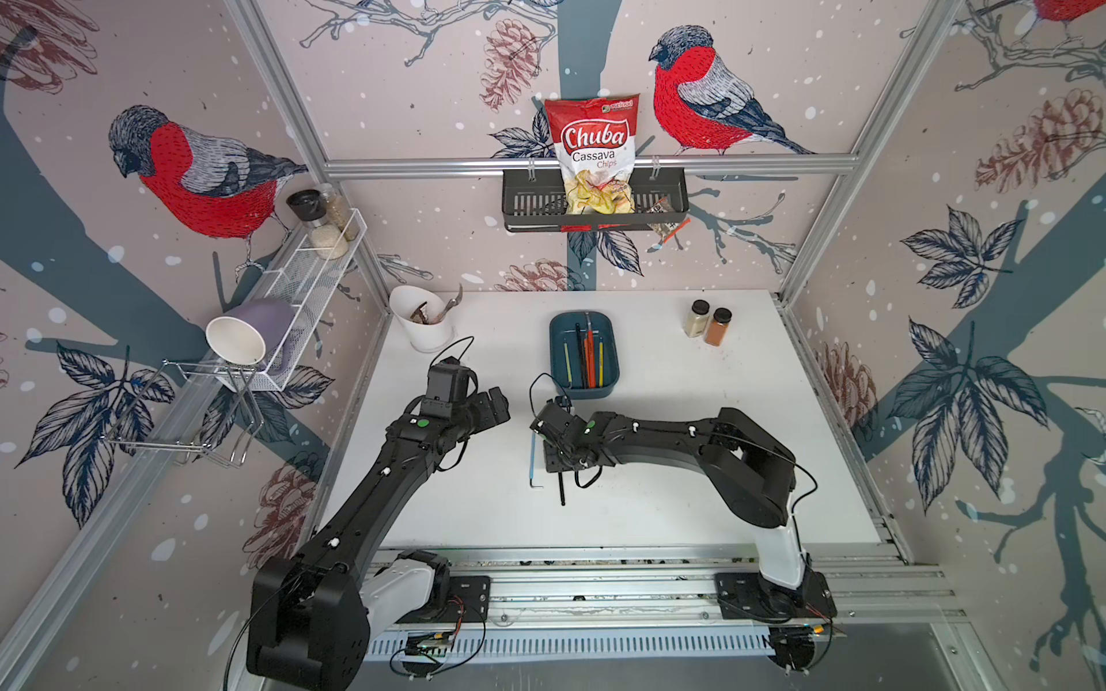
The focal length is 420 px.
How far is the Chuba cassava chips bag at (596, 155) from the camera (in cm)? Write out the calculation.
Endpoints: (557, 155), (634, 155)
Actual size ≈ 15.7 cm
Size in pixels = 634 - 557 = 77 px
Distance = focal length · actual size / size in pixels = 420 · 15.7 / 77 = 85.6 cm
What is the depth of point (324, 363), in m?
0.988
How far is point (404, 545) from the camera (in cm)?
81.4
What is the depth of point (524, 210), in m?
0.948
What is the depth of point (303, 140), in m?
0.880
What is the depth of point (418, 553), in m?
0.683
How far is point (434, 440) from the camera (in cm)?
57.0
